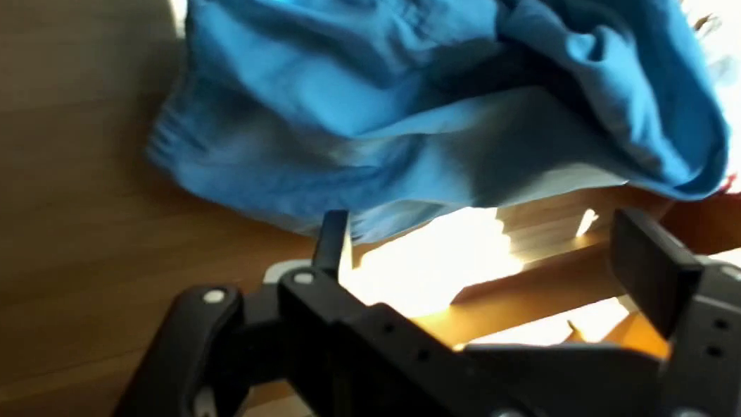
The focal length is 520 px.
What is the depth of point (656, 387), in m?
0.083
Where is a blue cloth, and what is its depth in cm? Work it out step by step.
Pixel: (373, 101)
Edges: (184, 76), (707, 76)
Apparent size = 707 - 184 = 523 px
Physical size ≈ 28.7 cm
Distance = focal length * physical size / apparent size = 520 * 28.7 / 523 = 28.5 cm
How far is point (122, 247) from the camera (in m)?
0.426
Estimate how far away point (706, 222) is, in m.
0.606
